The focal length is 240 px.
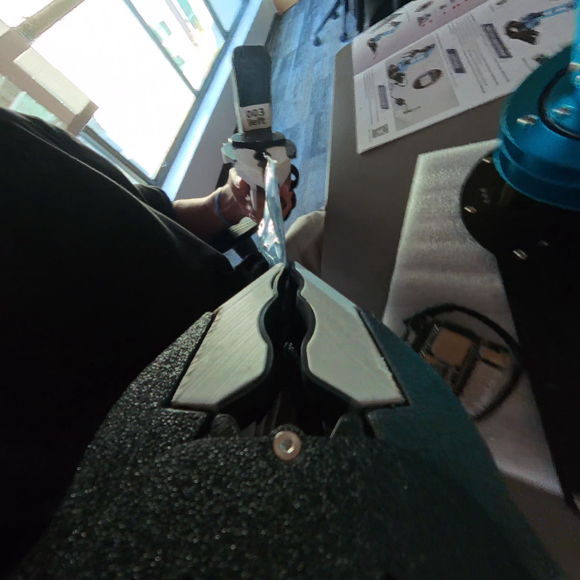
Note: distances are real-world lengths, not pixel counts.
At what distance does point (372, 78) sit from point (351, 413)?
19.94 inches

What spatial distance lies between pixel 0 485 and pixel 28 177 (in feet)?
0.798

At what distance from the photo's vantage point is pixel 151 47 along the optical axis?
1990 millimetres

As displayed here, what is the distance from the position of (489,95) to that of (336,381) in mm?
371

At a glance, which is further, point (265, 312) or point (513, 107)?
point (513, 107)

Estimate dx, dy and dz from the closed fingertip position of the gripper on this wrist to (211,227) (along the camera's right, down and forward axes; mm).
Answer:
(-140, -98, 288)

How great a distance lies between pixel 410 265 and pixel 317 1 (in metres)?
4.349

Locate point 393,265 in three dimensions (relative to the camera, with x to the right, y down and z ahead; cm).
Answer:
(9.9, -2.3, 23.4)

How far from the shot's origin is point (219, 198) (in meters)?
0.405

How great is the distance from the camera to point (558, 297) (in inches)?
6.17

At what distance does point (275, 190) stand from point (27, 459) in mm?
266

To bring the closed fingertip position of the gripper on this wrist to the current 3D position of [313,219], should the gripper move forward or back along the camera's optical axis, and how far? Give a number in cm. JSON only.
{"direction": "forward", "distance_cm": 25.9}

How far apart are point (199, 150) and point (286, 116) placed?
0.780 metres

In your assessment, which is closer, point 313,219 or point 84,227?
point 84,227

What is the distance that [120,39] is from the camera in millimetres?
1773

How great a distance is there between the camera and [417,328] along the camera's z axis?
195mm

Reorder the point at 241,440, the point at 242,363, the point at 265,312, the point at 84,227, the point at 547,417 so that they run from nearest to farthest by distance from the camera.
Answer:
1. the point at 241,440
2. the point at 242,363
3. the point at 265,312
4. the point at 547,417
5. the point at 84,227

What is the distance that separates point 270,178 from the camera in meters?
0.156

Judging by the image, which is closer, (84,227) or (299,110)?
(84,227)

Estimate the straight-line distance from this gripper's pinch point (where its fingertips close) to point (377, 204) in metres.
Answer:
0.180

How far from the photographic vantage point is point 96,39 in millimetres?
1631

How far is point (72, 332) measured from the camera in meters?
0.212

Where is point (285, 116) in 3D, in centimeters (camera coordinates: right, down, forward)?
(-3.9, -146.4, 204.9)

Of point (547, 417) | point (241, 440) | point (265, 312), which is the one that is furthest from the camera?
point (547, 417)

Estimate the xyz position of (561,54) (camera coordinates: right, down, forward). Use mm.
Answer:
(169, -147, 151)

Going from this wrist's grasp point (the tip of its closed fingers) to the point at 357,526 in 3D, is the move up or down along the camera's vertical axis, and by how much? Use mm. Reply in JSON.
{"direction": "down", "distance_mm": 55}

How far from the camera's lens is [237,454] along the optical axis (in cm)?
5.0
